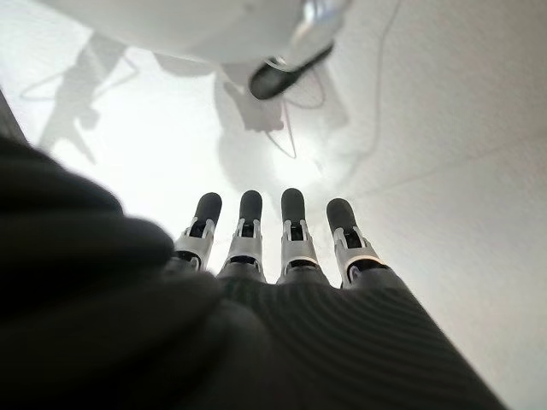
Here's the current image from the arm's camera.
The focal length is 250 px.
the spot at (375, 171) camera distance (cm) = 44.9
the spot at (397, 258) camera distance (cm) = 47.8
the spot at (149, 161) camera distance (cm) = 51.8
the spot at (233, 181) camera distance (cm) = 49.7
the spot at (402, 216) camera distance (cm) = 45.9
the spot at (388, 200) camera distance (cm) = 45.6
